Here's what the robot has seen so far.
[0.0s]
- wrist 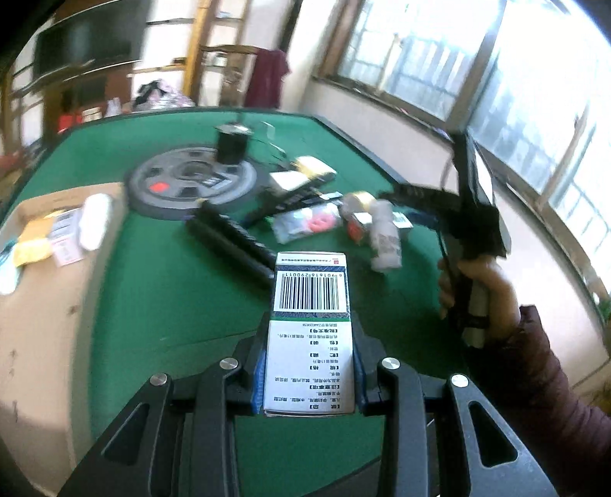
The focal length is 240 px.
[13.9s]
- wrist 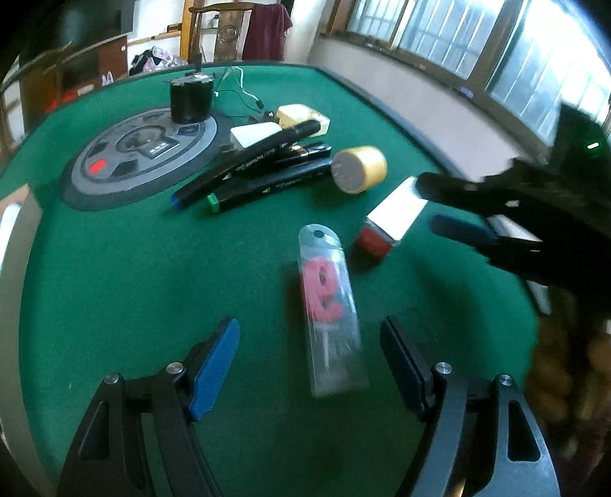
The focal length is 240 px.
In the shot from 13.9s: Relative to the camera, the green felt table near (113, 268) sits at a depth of 12.4 cm.
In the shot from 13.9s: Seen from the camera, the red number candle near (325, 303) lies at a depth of 12.9 cm.
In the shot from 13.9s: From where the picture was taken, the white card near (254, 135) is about 20.1 cm away.
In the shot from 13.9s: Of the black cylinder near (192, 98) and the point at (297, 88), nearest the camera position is the black cylinder near (192, 98).
